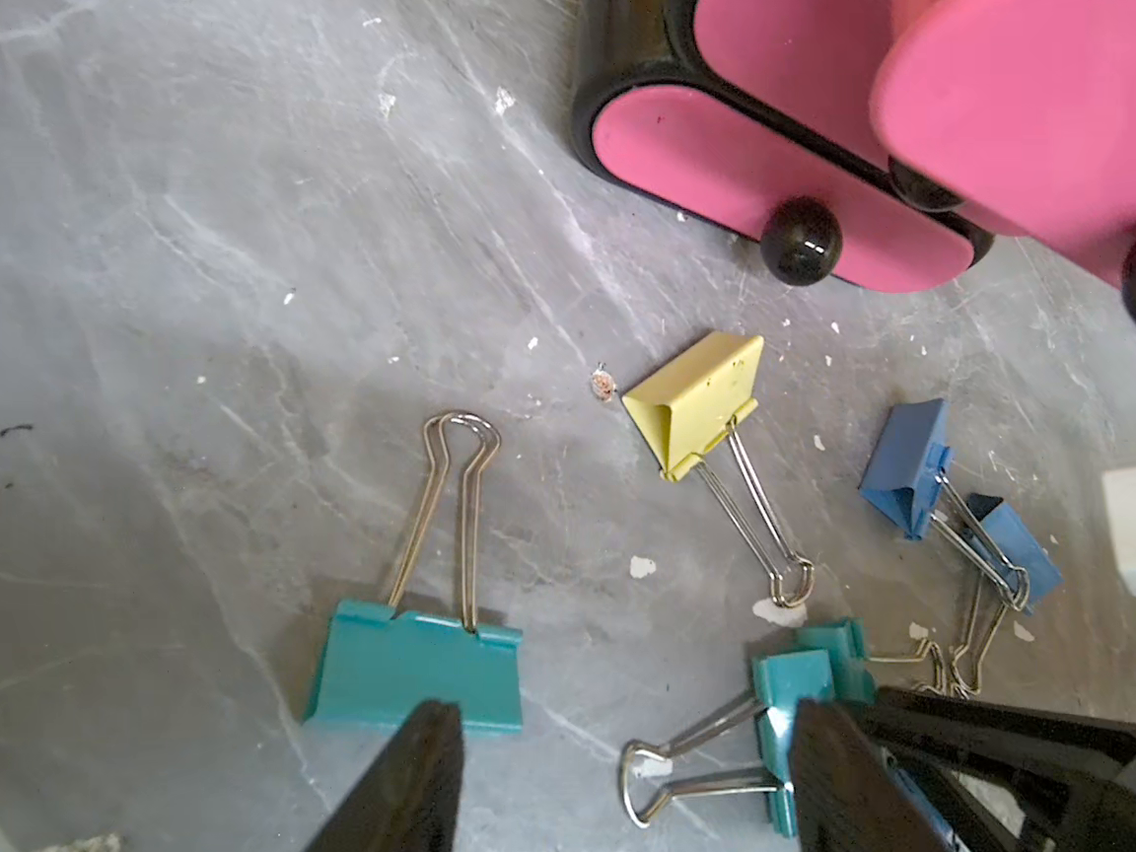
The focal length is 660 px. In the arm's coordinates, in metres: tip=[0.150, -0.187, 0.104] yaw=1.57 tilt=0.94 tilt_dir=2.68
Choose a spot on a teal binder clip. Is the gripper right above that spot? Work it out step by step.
Teal binder clip: pixel (397, 660)
Where the gripper would land: (431, 686)
Offset right in the image: about -0.009 m
Offset up in the image: about 0.006 m
Image right, in the arm's axes = (cos(yaw), sin(yaw)) = (cos(1.57), sin(1.57)) = (0.001, 1.000)
Image up, in the arm's axes = (-sin(yaw), cos(yaw)) = (-1.000, 0.001)
Move = offset right * image right + offset up * image up = -0.009 * (0.001, 1.000) + 0.006 * (-1.000, 0.001) = (-0.006, -0.009) m
Goal = tip + move = (0.150, -0.187) + (-0.006, -0.009) = (0.144, -0.196) m
Length of the move = sqrt((-0.006)^2 + (-0.009)^2) = 0.011 m
Lined up (within 0.02 m)? 0.011 < 0.02, so yes
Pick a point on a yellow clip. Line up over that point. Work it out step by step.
Yellow clip: pixel (693, 400)
Where the gripper would land: (431, 686)
Offset right in the image: about 0.085 m
Offset up in the image: about 0.083 m
Image right, in the arm's axes = (cos(yaw), sin(yaw)) = (cos(1.57), sin(1.57)) = (0.001, 1.000)
Image up, in the arm's axes = (-sin(yaw), cos(yaw)) = (-1.000, 0.001)
Move = offset right * image right + offset up * image up = 0.085 * (0.001, 1.000) + 0.083 * (-1.000, 0.001) = (-0.083, 0.085) m
Goal = tip + move = (0.150, -0.187) + (-0.083, 0.085) = (0.067, -0.102) m
Length of the move = sqrt((-0.083)^2 + 0.085^2) = 0.119 m
Lined up before moving (within 0.02 m)? 0.119 >= 0.02, so no
